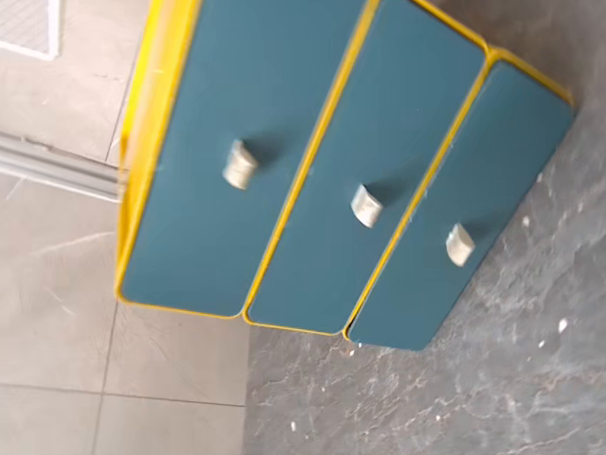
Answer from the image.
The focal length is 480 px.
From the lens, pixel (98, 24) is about 20.4 inches away.
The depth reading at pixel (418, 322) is 13.2 inches.
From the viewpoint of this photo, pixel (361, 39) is 9.1 inches away.
